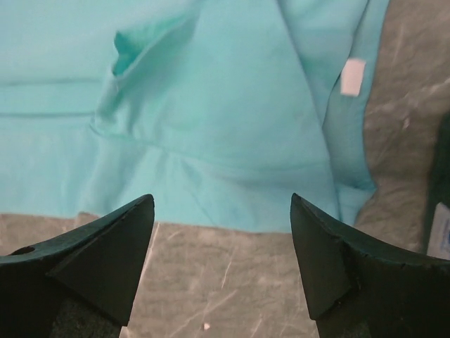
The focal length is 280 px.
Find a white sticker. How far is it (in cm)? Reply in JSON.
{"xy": [352, 75], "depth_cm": 21.2}
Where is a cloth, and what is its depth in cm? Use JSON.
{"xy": [218, 114], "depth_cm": 23.0}
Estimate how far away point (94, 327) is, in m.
0.086
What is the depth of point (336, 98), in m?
0.218
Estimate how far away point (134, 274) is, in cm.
11.9
